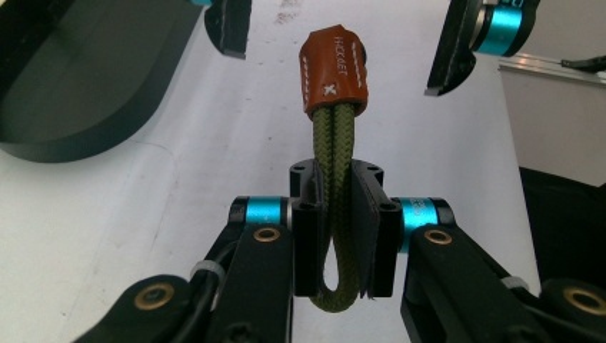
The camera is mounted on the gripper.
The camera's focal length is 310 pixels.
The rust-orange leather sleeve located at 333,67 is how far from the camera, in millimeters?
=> 93 mm.
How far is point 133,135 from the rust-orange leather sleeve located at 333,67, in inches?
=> 8.5 in.
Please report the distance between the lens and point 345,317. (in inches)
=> 7.7 in.
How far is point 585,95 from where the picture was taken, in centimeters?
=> 111.4 cm.
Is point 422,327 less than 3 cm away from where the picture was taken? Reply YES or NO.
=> NO.
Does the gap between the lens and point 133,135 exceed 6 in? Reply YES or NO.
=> YES.
